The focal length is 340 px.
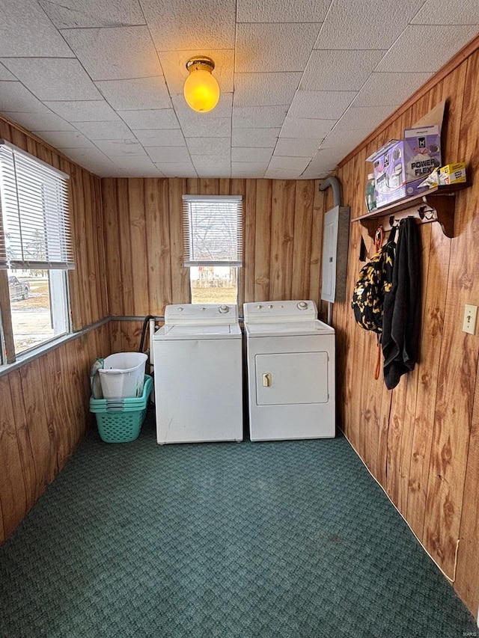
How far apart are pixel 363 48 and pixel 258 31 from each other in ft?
1.36

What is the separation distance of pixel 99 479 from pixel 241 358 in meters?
1.27

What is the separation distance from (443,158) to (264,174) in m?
1.74

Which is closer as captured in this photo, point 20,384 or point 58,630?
point 58,630

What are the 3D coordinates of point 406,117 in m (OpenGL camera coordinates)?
(0.87, 1.05, -1.76)

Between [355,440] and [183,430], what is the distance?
1307 mm

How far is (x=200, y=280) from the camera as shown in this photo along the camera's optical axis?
3.28 meters

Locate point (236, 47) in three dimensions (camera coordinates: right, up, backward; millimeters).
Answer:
(-13, 1020, -1270)

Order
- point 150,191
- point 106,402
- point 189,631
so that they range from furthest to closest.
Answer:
point 150,191 → point 106,402 → point 189,631

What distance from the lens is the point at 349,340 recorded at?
2625 mm

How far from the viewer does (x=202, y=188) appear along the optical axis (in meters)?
3.14

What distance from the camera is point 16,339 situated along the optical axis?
6.29 feet

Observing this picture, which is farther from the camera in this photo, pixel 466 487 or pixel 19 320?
pixel 19 320

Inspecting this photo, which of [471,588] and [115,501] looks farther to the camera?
[115,501]

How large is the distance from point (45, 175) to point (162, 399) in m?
1.75

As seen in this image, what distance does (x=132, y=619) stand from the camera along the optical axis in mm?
1341

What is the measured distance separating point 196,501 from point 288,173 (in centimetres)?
262

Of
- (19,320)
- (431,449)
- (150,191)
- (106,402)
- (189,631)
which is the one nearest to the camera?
(189,631)

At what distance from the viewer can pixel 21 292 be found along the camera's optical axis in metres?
1.99

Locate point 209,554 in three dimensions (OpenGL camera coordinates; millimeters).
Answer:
(-144, -1146, -1643)

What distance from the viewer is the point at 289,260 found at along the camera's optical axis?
10.7 feet

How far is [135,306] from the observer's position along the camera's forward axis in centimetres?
328

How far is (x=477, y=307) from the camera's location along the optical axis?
130 centimetres
